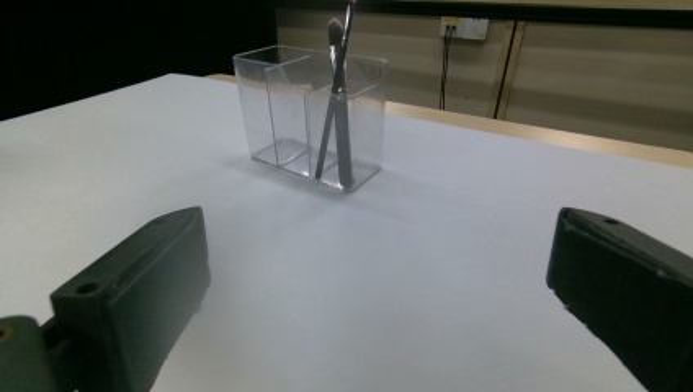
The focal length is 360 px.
the organiser at (x=311, y=116) depth estimate: 11 in
the brushes at (x=335, y=105) depth estimate: 11 in
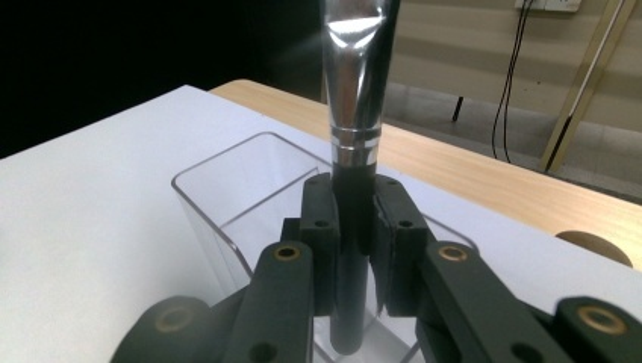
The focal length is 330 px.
pixel (x=533, y=99) depth estimate: 46 in
the makeup brush at (x=353, y=142) depth estimate: 3 in
